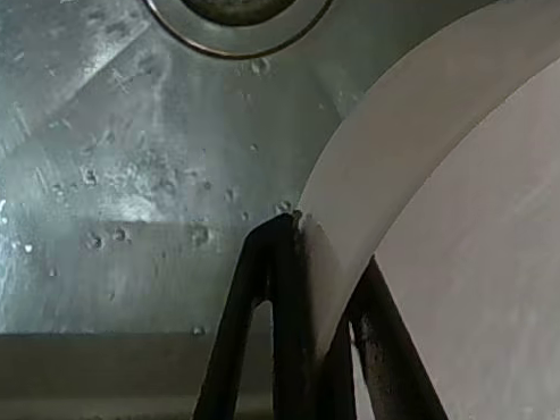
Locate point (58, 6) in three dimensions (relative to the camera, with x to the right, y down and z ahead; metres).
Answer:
(-0.108, -0.099, 0.362)

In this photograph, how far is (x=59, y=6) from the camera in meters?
0.363

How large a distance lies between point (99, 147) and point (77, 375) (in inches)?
5.27

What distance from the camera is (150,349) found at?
43.1 centimetres

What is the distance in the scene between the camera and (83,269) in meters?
0.404

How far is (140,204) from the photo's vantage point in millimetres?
408

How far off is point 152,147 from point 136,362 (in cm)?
12.8

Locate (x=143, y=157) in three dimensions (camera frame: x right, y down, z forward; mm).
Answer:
(-74, -28, 401)

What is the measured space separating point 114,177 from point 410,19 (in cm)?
19.2

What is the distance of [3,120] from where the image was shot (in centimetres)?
36.6

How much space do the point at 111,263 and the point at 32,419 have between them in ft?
0.334

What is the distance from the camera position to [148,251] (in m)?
0.417

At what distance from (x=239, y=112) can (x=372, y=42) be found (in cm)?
8.7

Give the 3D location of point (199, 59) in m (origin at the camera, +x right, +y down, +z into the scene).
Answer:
(-0.043, -0.079, 0.399)

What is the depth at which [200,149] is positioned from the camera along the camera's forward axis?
1.354ft

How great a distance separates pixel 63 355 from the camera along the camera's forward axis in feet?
1.346

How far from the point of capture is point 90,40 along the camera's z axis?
0.373m
